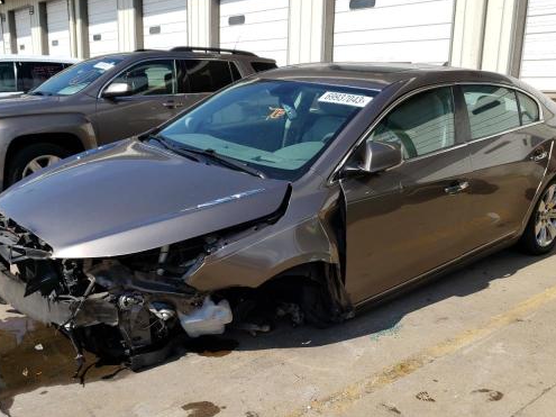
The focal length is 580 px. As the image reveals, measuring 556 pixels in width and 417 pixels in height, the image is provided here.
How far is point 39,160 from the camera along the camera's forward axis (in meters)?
6.32

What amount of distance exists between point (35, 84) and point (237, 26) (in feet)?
17.1

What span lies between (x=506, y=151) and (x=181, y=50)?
4.44m

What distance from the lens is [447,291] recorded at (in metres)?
4.35

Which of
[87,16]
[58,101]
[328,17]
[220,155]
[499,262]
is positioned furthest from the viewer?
[87,16]

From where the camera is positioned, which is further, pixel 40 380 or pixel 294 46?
pixel 294 46

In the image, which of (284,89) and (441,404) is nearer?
(441,404)

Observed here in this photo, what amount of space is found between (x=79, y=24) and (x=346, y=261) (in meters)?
17.9

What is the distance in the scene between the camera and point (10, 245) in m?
3.01

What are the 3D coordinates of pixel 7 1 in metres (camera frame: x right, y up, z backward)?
(-11.02, 8.41, -23.89)

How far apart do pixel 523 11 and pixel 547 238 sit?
492 cm

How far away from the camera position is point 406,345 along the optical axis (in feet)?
11.5

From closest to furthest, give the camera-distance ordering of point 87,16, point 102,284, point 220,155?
point 102,284 < point 220,155 < point 87,16

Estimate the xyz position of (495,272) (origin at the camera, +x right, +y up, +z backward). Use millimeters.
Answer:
(1793, -527, -4799)

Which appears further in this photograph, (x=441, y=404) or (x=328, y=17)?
(x=328, y=17)

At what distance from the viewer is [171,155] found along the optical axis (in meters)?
3.72

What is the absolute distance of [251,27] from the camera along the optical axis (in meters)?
12.9

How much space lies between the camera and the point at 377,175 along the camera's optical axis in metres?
3.43

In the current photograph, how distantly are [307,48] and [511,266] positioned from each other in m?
7.66

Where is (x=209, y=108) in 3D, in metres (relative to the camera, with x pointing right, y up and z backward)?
(-0.52, 0.76, -4.44)

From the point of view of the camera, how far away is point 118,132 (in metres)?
6.68

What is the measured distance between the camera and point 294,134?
3.67m

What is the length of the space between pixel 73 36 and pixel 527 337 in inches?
729
